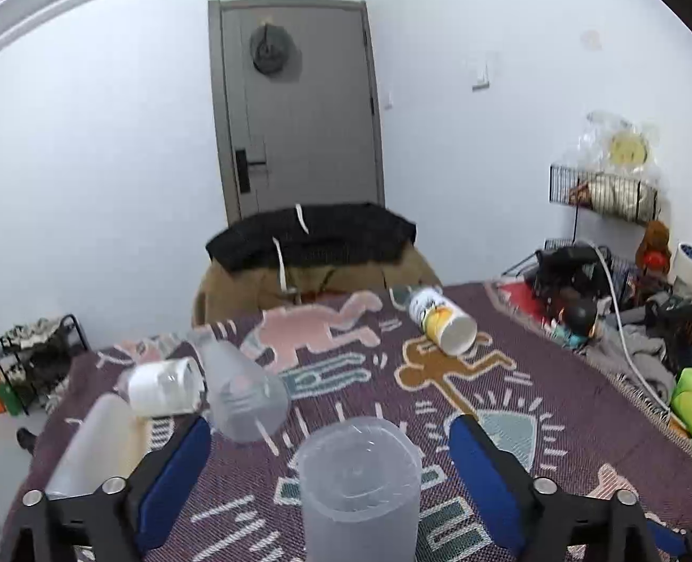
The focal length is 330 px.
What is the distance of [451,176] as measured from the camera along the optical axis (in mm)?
1267

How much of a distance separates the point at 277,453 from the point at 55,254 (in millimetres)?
1810

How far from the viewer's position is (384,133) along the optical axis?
1696 millimetres

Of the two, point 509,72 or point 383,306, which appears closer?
point 383,306

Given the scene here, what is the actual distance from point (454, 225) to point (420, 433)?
1151 mm

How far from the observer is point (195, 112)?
4.464ft

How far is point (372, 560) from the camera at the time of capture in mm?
112

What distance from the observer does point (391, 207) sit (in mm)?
1817

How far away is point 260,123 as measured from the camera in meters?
1.50

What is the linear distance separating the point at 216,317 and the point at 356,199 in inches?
51.97

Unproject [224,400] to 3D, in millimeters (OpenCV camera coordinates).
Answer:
(-116, 112, 281)

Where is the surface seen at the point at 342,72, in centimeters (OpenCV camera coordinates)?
(-0.2, -117.2, 155.1)

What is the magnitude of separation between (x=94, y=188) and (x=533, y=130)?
1.90 m

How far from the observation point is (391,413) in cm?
34.2

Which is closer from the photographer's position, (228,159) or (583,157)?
(583,157)

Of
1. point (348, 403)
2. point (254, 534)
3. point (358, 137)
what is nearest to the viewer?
point (254, 534)

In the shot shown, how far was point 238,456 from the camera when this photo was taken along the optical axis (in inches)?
11.31
